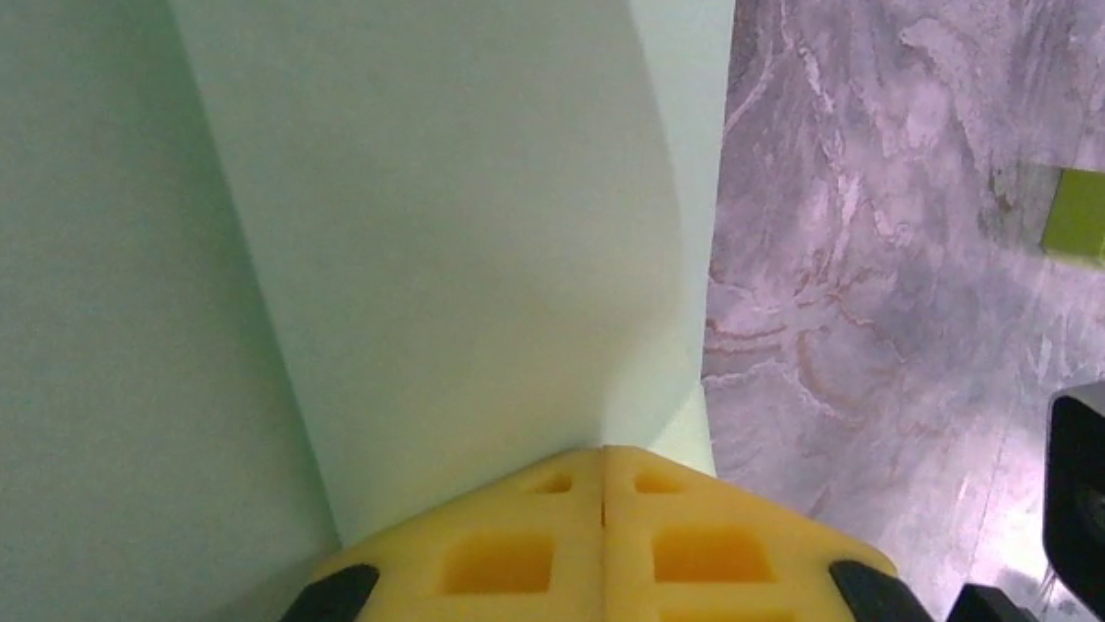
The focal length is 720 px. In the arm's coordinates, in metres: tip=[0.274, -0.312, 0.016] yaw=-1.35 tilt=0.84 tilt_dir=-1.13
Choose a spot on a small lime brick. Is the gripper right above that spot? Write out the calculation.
Small lime brick: pixel (1087, 218)
Where the gripper would land: (583, 480)
Offset right in the picture ≈ 0.250 m
Offset up in the picture ≈ -0.015 m, after correcting for the viewing angle (in raw pixels, the point is above the landing spot)
Picture right, in the arm's axes = (cos(yaw), sin(yaw)) = (cos(-1.35), sin(-1.35)) = (0.219, -0.976)
Picture up, in the arm's axes = (-sin(yaw), cos(yaw)) = (0.976, 0.219)
Move = offset right × picture right + offset up × picture up = 0.250 × (0.219, -0.976) + (-0.015) × (0.976, 0.219) = (0.040, -0.247) m
Goal = tip + move = (0.274, -0.312) + (0.040, -0.247) = (0.314, -0.559) m
Distance to move = √(0.040² + (-0.247)²) = 0.250 m
Lined up (within 0.02 m)? 0.250 ≥ 0.02, so no
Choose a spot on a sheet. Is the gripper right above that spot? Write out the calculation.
Sheet: pixel (414, 142)
Where the gripper would land: (583, 480)
Offset right in the picture ≈ -0.024 m
Offset up in the picture ≈ 0.048 m
Picture right, in the arm's axes = (cos(yaw), sin(yaw)) = (cos(-1.35), sin(-1.35)) = (0.219, -0.976)
Picture up, in the arm's axes = (-sin(yaw), cos(yaw)) = (0.976, 0.219)
Move = offset right × picture right + offset up × picture up = -0.024 × (0.219, -0.976) + 0.048 × (0.976, 0.219) = (0.042, 0.034) m
Goal = tip + move = (0.274, -0.312) + (0.042, 0.034) = (0.316, -0.278) m
Distance to move = √(0.042² + 0.034²) = 0.054 m
Lined up (within 0.02 m)? 0.054 ≥ 0.02, so no
